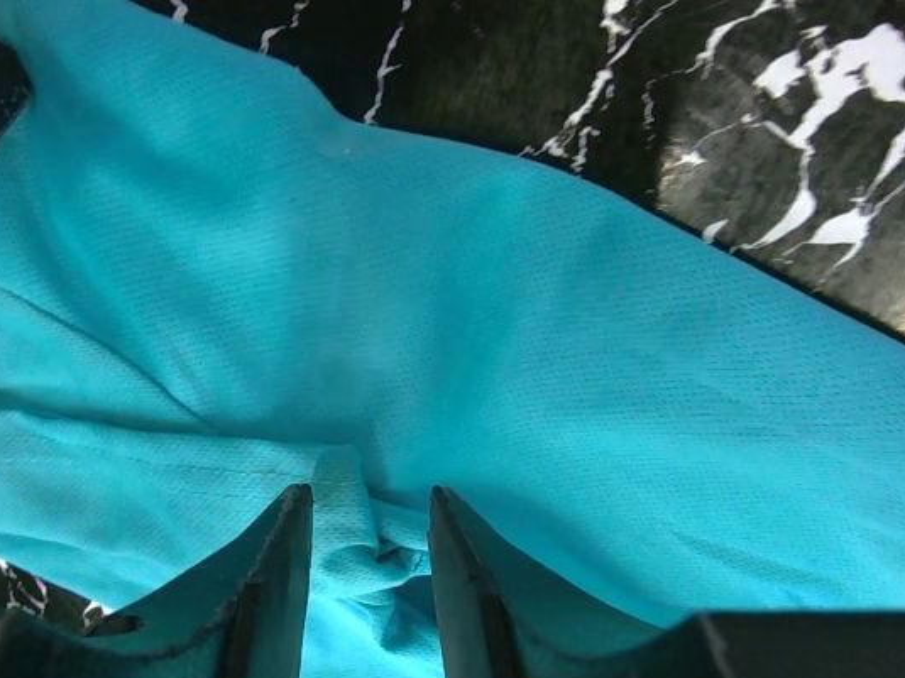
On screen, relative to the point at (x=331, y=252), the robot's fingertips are lower.
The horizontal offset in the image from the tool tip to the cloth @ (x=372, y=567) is 0.1 centimeters to the right.
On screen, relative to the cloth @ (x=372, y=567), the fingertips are higher.
